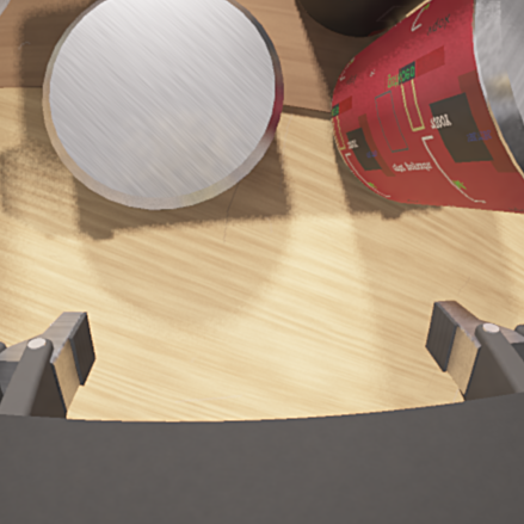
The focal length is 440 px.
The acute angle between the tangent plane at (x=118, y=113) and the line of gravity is 90°.
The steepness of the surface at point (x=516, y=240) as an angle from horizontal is 0°.
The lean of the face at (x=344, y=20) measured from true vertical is 0°.
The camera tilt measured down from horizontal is 77°.
